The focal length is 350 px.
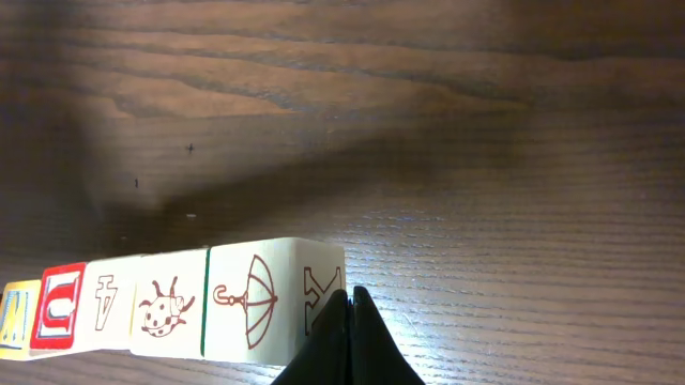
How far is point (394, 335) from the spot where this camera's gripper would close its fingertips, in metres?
0.078

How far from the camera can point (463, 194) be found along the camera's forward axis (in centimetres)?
15.4

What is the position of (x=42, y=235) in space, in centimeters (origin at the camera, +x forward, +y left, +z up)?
(20.0, 17.3, -2.6)

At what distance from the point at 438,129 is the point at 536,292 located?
3.24 inches

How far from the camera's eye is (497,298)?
0.152 m

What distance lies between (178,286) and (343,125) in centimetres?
10.2

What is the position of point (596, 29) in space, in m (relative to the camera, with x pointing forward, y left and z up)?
(0.143, -0.107, 0.067)

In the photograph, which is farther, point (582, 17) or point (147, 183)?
point (147, 183)

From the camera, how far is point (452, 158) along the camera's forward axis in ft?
0.509

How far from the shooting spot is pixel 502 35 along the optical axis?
0.150 meters

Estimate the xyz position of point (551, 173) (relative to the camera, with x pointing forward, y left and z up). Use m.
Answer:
(0.147, -0.091, 0.007)

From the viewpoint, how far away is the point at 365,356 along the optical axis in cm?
6.2

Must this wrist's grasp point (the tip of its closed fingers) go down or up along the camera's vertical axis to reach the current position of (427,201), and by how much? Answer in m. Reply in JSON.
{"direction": "up", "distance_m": 0.030}

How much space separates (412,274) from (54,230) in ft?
0.666

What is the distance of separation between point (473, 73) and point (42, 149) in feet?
0.783

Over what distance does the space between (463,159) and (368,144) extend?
43 millimetres

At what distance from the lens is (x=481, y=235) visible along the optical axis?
0.153 meters

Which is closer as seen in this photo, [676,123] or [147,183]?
[676,123]

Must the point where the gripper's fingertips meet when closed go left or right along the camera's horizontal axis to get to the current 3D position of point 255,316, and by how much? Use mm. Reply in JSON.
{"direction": "left", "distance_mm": 20}

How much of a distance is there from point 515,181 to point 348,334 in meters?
0.113

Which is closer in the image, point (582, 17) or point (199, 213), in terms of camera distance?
point (582, 17)

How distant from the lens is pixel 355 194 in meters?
0.164

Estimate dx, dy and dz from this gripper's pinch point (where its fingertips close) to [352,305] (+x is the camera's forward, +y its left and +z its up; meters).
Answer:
(-0.011, -0.003, 0.007)

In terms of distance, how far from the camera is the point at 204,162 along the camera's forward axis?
179 mm

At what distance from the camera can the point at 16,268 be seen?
0.204m
